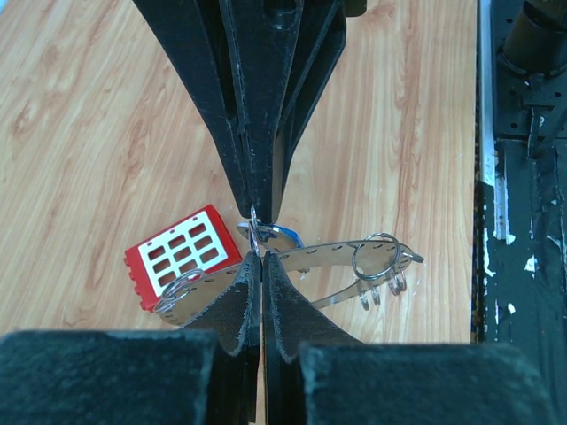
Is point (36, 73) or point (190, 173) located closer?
point (190, 173)

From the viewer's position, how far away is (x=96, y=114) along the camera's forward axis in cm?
47.8

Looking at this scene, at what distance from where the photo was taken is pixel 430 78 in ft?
1.411

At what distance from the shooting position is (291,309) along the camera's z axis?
0.092m

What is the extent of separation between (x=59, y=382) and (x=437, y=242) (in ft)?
1.192

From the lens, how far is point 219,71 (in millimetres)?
107

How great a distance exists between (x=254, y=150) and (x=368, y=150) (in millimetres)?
301

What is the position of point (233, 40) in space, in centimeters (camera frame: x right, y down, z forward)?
(-1.3, -4.5, 10.1)

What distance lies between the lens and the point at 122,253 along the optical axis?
15.52 inches

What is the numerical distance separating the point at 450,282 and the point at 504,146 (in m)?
0.153

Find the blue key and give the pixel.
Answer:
(286, 235)

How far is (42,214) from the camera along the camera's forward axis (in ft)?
1.405

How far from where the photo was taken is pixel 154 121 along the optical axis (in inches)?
18.08

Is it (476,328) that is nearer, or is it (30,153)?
(476,328)

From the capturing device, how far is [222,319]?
0.278ft

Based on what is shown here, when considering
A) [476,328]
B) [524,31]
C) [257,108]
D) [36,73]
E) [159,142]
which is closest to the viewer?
[257,108]

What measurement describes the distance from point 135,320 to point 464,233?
32.1 centimetres

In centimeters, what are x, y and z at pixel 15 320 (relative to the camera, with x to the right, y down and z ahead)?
(-27.9, 11.3, 38.0)
